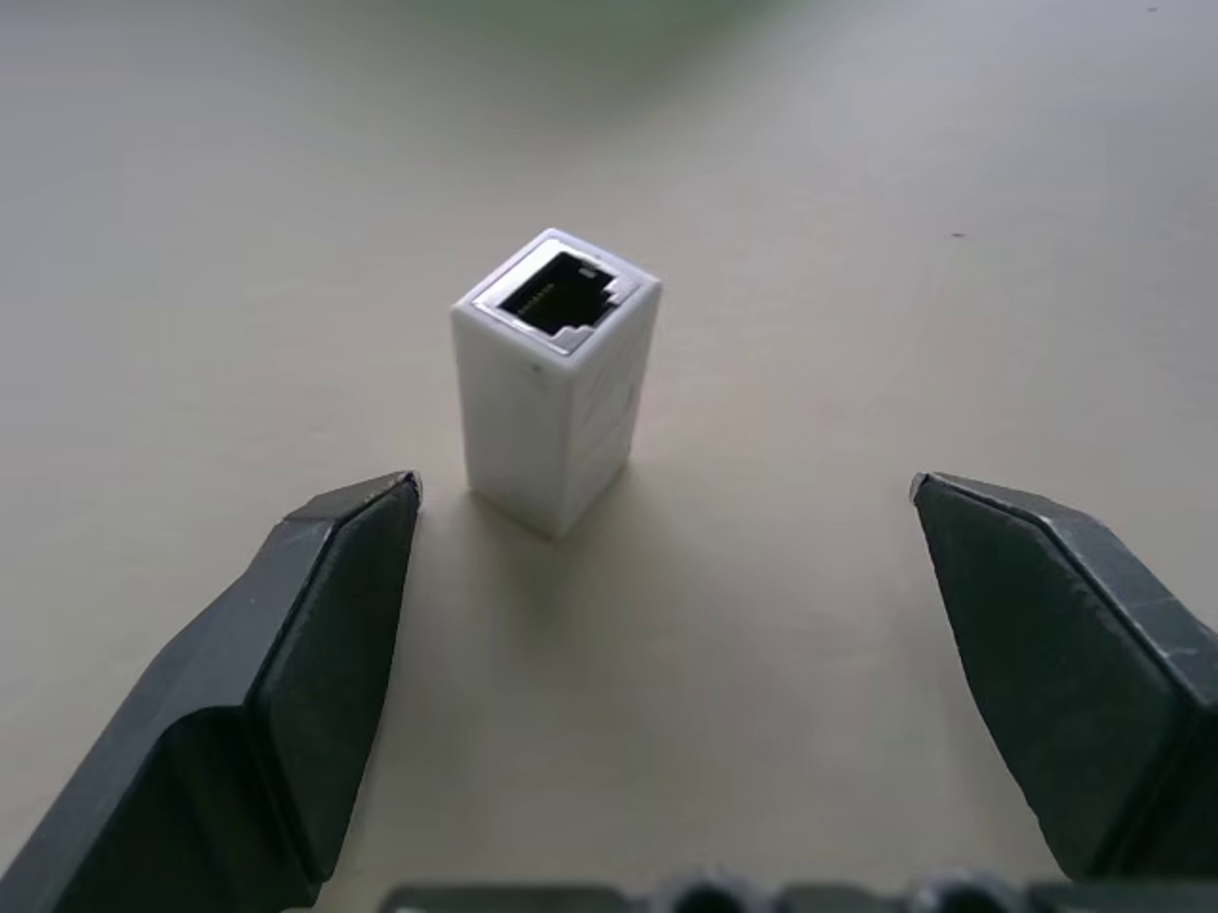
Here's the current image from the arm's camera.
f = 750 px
If you measured the white coupler seen at (556, 377) with a tape, what would you get along its longest side in centimeters?
Answer: 4.2 cm
Could you tell me whether the white coupler seen at (556, 377) would fit into a gap 5 cm wide?
Answer: Yes
depth from camera for the white coupler seen at (556, 377)
(Unit: centimeters)
Answer: 8.8 cm
